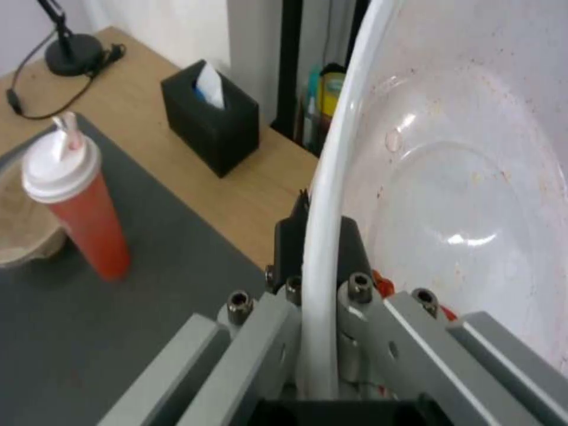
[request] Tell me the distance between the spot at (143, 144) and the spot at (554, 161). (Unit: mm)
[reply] 727 millimetres.
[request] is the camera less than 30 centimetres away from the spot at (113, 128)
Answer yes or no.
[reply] No.
